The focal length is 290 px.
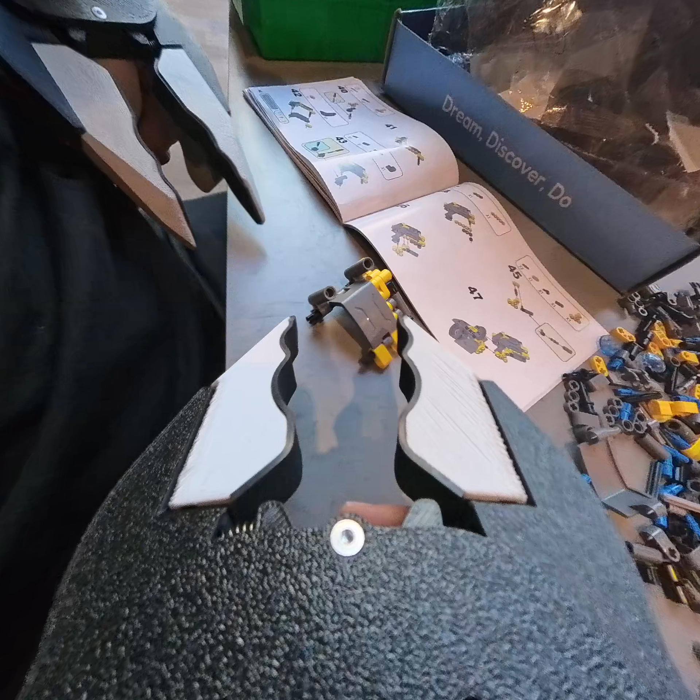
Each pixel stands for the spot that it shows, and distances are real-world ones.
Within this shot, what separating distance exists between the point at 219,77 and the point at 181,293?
6.334 ft

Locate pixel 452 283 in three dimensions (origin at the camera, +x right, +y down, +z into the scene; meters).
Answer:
(0.075, -0.048, 0.213)

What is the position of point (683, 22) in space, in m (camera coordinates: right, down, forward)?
(0.263, -0.259, 0.232)

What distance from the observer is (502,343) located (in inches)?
7.98

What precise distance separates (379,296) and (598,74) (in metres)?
0.269

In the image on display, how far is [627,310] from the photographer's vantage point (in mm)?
233

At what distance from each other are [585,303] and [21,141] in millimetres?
364

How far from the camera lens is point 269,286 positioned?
0.195 metres

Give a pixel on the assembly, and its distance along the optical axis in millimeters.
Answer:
(363, 310), 169 millimeters

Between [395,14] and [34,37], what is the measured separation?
0.936 ft

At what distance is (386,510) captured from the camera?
0.324 feet

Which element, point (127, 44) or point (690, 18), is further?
point (690, 18)

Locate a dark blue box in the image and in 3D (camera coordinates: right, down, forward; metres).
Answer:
[530,159], at (0.149, -0.158, 0.243)

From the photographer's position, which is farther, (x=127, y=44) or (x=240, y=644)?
(x=127, y=44)

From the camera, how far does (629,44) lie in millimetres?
233

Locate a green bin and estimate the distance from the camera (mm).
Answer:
(322, 26), 305 mm

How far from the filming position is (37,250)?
5.07 inches

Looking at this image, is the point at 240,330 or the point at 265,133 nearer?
the point at 240,330

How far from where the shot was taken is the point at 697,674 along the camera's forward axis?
138 mm

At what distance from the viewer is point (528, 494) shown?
6.3 centimetres
